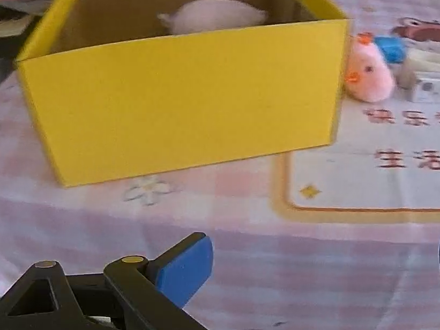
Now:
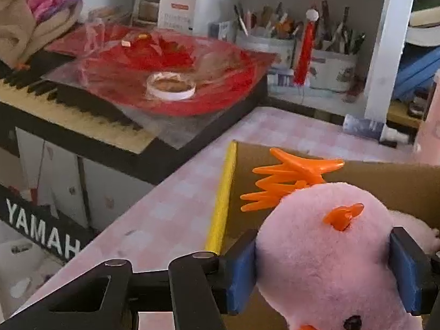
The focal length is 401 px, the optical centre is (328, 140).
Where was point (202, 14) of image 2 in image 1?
out of view
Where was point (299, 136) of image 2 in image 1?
out of view
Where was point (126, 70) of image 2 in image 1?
out of view
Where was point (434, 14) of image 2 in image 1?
out of view
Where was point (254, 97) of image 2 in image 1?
out of view
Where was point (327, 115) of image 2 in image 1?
out of view
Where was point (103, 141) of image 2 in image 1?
out of view
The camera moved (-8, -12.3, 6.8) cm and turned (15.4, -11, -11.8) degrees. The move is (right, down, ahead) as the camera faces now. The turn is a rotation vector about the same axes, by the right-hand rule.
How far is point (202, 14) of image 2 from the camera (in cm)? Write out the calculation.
Match in image 1: out of view, so can't triangulate
Estimated depth ≈ 81.1 cm
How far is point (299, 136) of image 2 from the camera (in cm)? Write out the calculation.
Match in image 1: out of view, so can't triangulate
Estimated depth ≈ 66.8 cm
